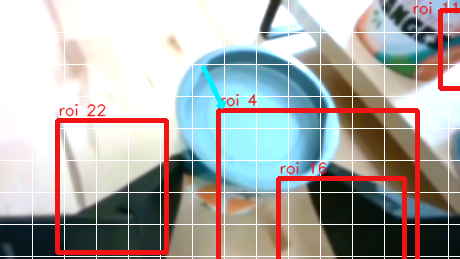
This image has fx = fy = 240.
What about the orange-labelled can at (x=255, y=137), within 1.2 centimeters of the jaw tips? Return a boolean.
False
